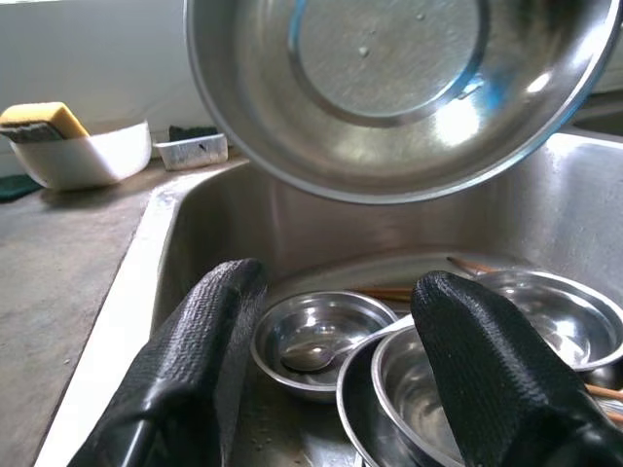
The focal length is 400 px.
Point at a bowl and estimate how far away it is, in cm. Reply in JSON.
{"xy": [100, 160], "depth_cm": 39.4}
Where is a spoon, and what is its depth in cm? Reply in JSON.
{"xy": [310, 357], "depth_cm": 40.0}
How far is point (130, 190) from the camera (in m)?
0.399
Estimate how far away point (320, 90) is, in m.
0.205
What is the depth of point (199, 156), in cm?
44.5
